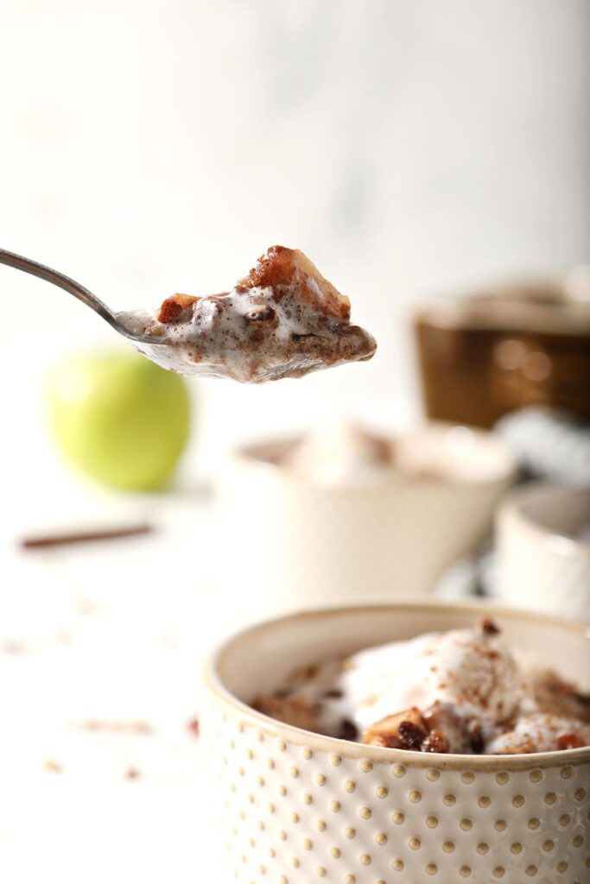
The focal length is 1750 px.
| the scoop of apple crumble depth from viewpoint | 450 mm |
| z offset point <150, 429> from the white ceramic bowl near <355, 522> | 216 mm |
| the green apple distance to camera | 868 mm |
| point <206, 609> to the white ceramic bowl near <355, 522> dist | 79 mm |
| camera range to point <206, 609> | 694 mm |
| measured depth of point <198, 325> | 452 mm |
